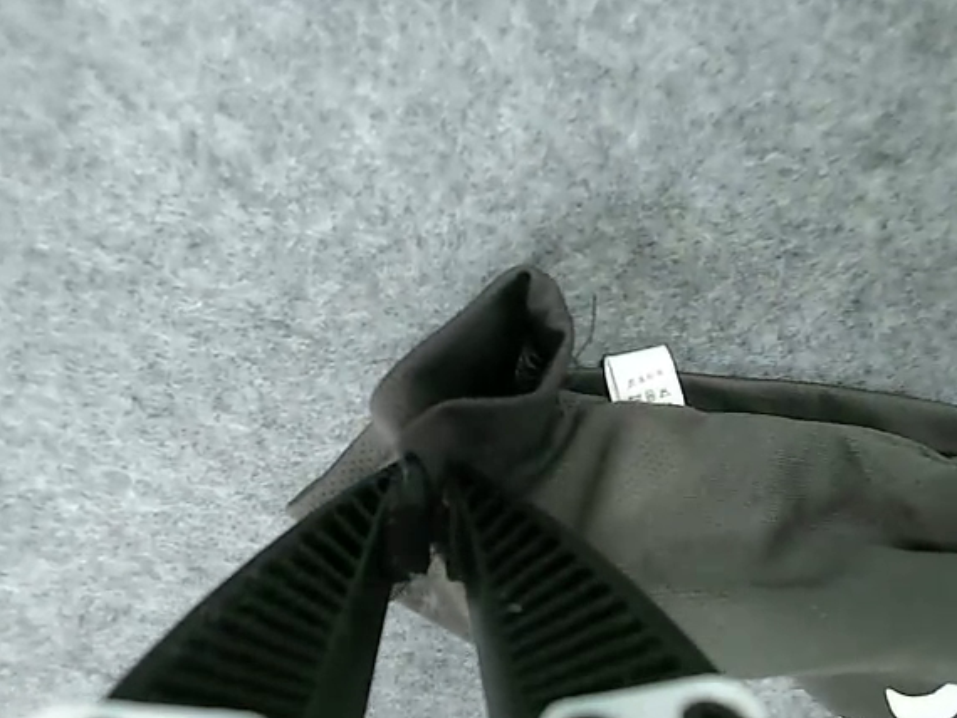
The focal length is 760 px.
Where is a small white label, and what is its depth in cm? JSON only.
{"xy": [642, 376], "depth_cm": 16.0}
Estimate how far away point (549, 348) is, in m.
0.152
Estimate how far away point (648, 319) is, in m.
0.158
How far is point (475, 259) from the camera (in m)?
0.150
